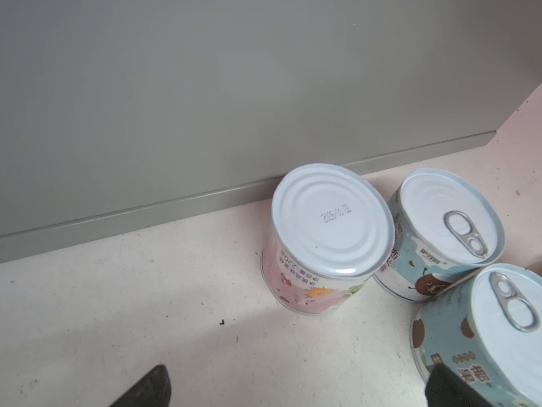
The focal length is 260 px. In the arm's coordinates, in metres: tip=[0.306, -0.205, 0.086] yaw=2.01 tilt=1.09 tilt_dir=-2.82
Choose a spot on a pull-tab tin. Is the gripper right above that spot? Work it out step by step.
Pull-tab tin: at (506, 292)
Spot straight below the gripper: (267, 402)
Offset right in the picture ≈ 0.130 m
Offset up in the picture ≈ 0.048 m
Picture right, in the arm's axes = (cos(yaw), sin(yaw)) = (cos(2.01), sin(2.01)) = (-0.425, 0.905)
Picture up, in the arm's axes = (-sin(yaw), cos(yaw)) = (-0.905, -0.425)
Move = offset right · picture right + offset up · picture up = 0.130 · (-0.425, 0.905) + 0.048 · (-0.905, -0.425) = (-0.099, 0.097) m
Goal = tip + move = (0.306, -0.205) + (-0.099, 0.097) = (0.207, -0.108) m
Length of the move = √((-0.099)² + 0.097²) = 0.139 m
Lined up (within 0.02 m)? 0.139 ≥ 0.02, so no
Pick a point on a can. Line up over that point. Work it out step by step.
Can: at (449, 226)
Spot straight below the gripper: (267, 402)
Offset right in the picture ≈ 0.105 m
Offset up in the picture ≈ 0.088 m
Picture right, in the arm's axes = (cos(yaw), sin(yaw)) = (cos(2.01), sin(2.01)) = (-0.425, 0.905)
Picture up, in the arm's axes = (-sin(yaw), cos(yaw)) = (-0.905, -0.425)
Move = offset right · picture right + offset up · picture up = 0.105 · (-0.425, 0.905) + 0.088 · (-0.905, -0.425) = (-0.124, 0.058) m
Goal = tip + move = (0.306, -0.205) + (-0.124, 0.058) = (0.182, -0.147) m
Length of the move = √((-0.124)² + 0.058²) = 0.137 m
Lined up already (within 0.02 m)? 0.137 ≥ 0.02, so no
